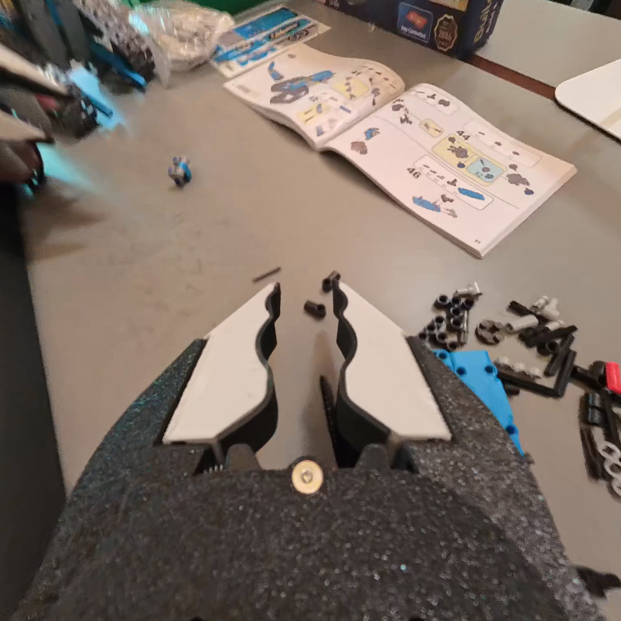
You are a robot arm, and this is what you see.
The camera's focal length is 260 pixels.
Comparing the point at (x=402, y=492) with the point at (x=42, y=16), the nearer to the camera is the point at (x=402, y=492).
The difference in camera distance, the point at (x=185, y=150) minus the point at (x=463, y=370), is 12.8cm.
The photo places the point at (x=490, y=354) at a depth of 16.2cm.
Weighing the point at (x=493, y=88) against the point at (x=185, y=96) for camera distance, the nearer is the point at (x=493, y=88).
